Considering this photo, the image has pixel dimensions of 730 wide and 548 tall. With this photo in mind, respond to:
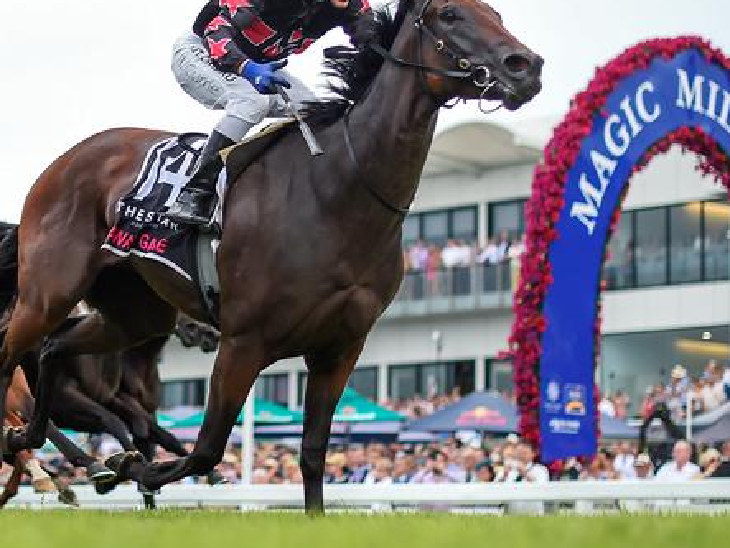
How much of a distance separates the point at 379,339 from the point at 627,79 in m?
26.8

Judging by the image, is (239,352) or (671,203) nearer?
(239,352)

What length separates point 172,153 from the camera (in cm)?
657

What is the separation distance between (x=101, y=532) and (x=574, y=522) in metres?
1.50

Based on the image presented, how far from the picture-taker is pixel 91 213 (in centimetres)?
696

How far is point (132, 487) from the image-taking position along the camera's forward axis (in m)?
10.3

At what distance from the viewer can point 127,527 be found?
380 centimetres

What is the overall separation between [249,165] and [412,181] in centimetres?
72

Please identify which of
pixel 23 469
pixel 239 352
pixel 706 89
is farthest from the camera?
pixel 706 89

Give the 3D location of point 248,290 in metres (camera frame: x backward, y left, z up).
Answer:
(-5.84, 0.48, -0.07)

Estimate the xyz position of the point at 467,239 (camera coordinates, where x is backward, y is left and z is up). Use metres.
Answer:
(-37.33, -2.65, 0.90)

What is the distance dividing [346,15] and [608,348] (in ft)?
92.7

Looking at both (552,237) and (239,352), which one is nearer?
(239,352)

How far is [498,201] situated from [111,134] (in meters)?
29.3

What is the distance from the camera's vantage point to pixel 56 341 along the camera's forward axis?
778 cm

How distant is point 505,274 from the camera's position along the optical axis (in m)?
35.4

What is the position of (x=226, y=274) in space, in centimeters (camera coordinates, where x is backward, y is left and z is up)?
(-598, 58, 0)

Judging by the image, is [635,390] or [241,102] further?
[635,390]

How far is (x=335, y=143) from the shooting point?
6052 mm

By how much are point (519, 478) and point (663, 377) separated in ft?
67.1

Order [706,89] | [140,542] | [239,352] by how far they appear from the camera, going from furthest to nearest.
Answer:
[706,89]
[239,352]
[140,542]

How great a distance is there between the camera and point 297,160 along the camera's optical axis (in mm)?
6072

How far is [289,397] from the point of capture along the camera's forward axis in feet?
126
